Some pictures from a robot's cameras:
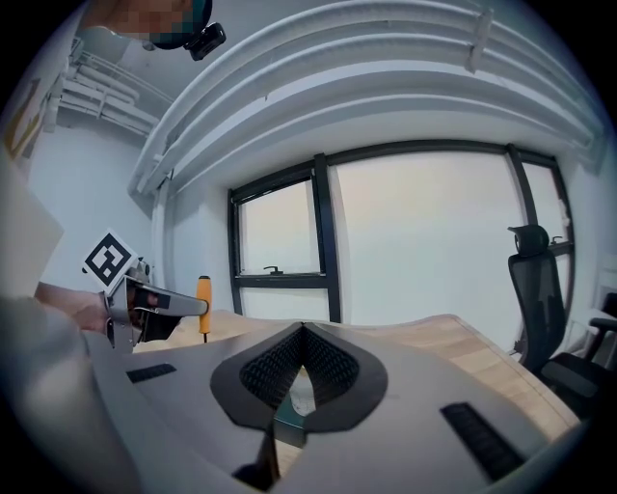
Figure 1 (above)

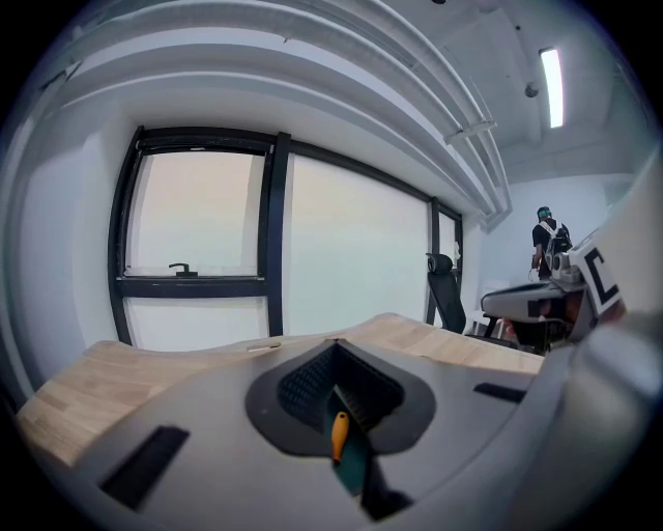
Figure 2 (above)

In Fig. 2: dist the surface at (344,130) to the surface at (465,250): 2.320 m.
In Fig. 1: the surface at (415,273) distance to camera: 0.772 m.
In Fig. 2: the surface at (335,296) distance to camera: 1.029 m.
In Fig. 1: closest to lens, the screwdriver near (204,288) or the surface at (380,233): The screwdriver near (204,288).
